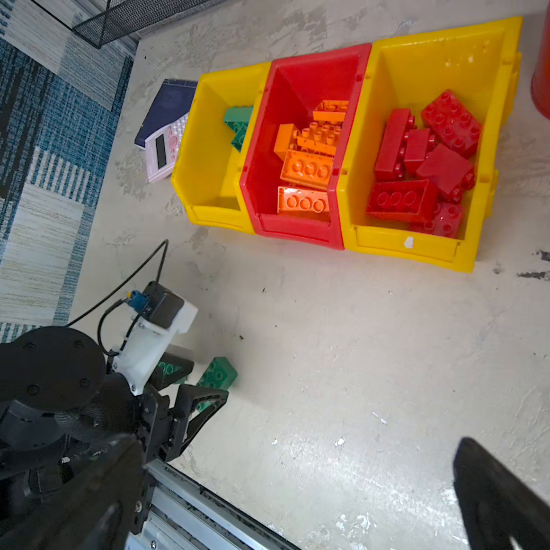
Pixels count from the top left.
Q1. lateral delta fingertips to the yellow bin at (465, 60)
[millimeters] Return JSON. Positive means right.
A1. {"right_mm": 151}

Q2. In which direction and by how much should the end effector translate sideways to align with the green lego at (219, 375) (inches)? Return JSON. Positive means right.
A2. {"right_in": -3.7}

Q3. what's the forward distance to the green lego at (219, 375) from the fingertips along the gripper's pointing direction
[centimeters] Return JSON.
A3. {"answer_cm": 24.4}

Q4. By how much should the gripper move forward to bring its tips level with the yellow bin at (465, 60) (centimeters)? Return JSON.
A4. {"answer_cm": 26.9}

